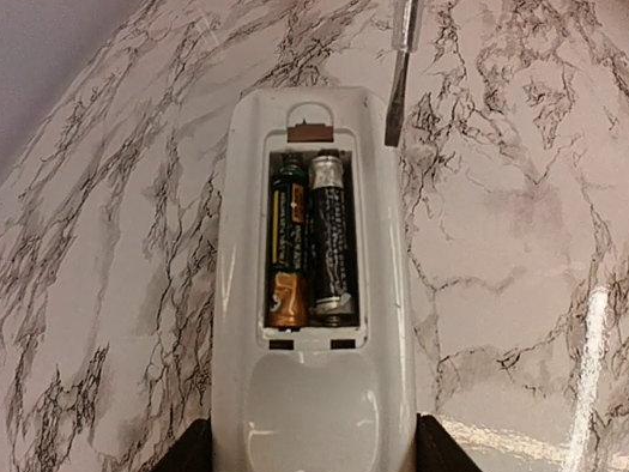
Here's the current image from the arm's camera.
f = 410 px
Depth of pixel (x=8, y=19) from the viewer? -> approximately 386 mm
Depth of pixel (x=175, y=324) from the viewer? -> approximately 256 mm
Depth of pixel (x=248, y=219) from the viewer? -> approximately 99 mm
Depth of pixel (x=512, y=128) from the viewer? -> approximately 258 mm
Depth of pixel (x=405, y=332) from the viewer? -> approximately 90 mm
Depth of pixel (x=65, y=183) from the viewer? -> approximately 368 mm
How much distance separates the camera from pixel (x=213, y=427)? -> approximately 84 mm
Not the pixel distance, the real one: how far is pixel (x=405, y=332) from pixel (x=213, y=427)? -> approximately 49 mm
